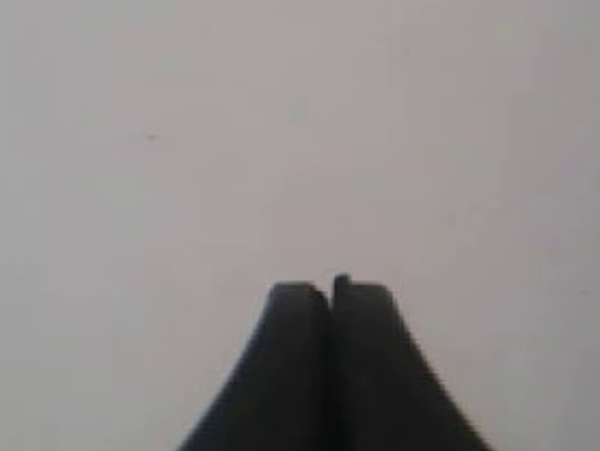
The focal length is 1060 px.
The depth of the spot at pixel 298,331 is 4.1 inches.
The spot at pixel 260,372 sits 3.8 inches from the camera.
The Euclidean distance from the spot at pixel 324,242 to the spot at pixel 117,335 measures 2.4 inches.
